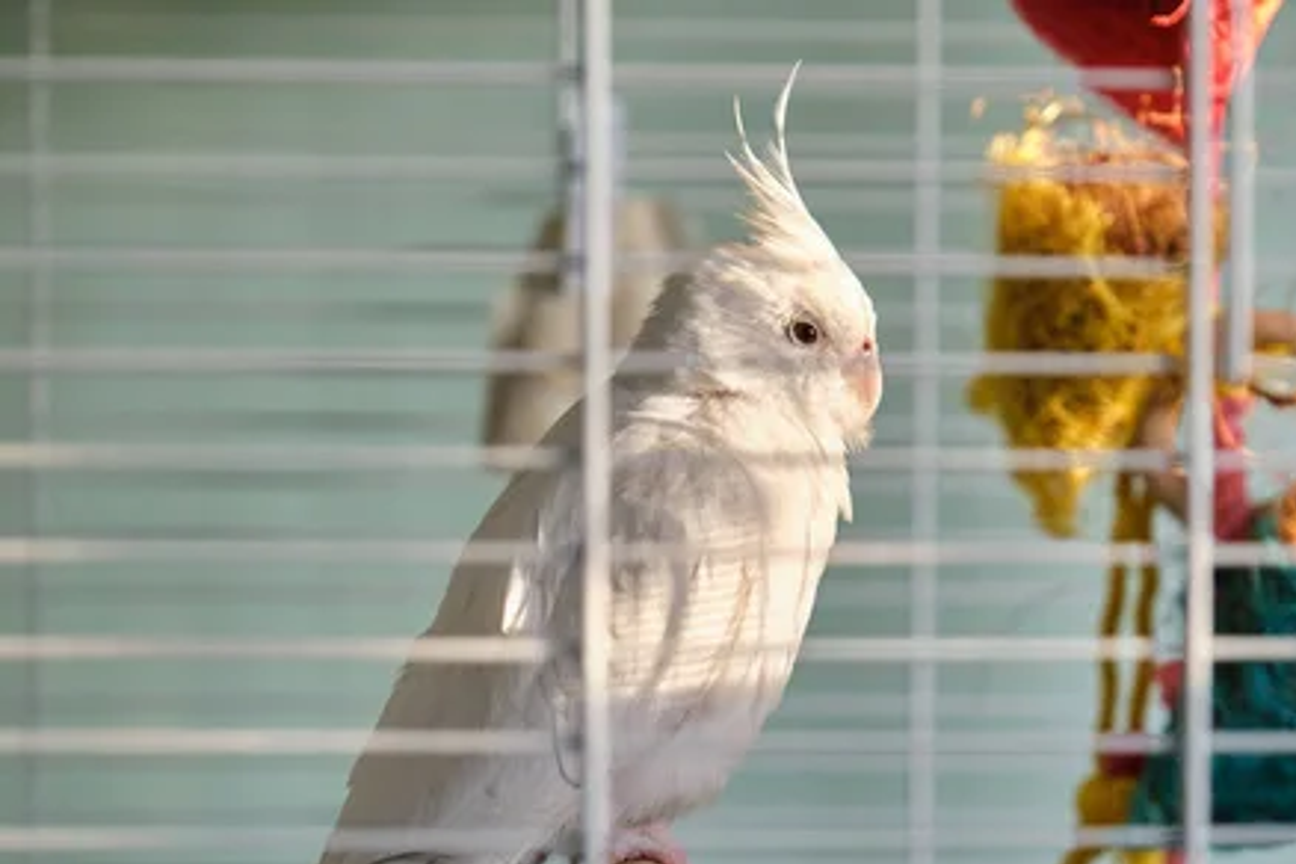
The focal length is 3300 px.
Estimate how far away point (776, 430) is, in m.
0.75
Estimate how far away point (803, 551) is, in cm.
73.7
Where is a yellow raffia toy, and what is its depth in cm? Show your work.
Location: (1084, 294)
Endpoints: (1060, 537), (1099, 122)
Apparent size = √((1099 - 1060)² + (537 - 122)²) = 417 px
Physical size ≈ 9.8 cm
Depth = focal length · physical size / apparent size = 3300 · 9.8 / 417 = 77.6 cm
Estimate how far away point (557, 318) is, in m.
0.84
